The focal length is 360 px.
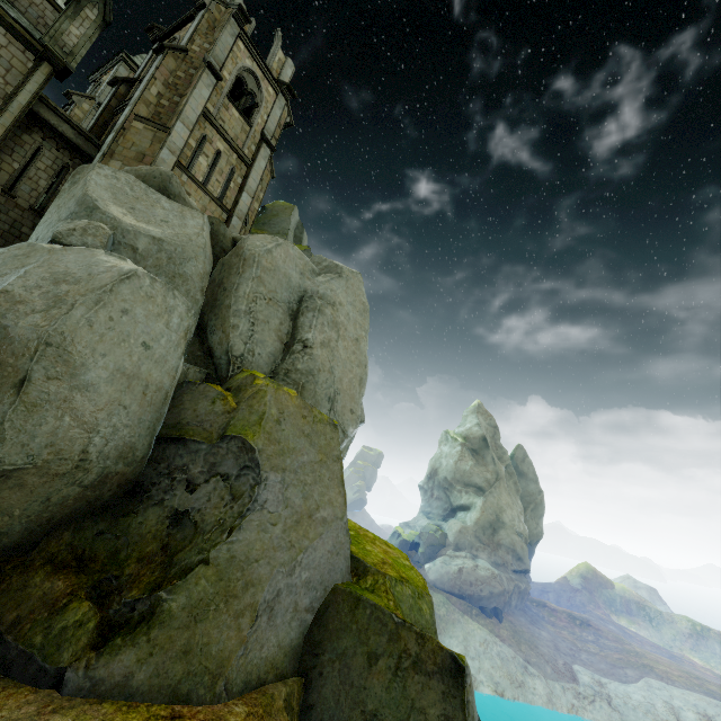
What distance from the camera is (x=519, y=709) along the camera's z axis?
102 feet

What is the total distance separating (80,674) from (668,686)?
50899 millimetres

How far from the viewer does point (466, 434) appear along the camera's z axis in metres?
60.0

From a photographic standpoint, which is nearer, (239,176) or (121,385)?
(121,385)

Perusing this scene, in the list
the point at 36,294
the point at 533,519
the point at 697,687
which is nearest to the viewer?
the point at 36,294

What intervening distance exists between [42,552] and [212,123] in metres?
19.4

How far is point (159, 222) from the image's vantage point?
472 inches

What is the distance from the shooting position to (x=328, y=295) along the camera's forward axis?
1678 cm

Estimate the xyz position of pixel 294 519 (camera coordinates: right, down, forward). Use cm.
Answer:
(-163, 394, 891)

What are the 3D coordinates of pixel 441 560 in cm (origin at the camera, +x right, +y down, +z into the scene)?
(992, 2461, 4438)

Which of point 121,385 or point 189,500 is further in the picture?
point 189,500

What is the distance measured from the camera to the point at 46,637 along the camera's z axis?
19.7 feet

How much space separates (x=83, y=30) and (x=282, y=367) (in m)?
16.4

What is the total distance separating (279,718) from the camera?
21.4 feet

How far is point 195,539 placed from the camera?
7.91 metres

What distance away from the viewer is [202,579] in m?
7.23

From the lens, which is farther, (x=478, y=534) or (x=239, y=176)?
(x=478, y=534)

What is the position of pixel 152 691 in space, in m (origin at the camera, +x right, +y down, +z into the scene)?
(-3.41, 5.43, 5.92)

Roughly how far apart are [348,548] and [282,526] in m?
2.25

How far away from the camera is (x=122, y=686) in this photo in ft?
19.2

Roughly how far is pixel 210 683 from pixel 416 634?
4.45 metres

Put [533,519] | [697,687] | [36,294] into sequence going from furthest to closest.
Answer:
1. [533,519]
2. [697,687]
3. [36,294]

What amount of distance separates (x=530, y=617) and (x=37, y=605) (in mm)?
52067
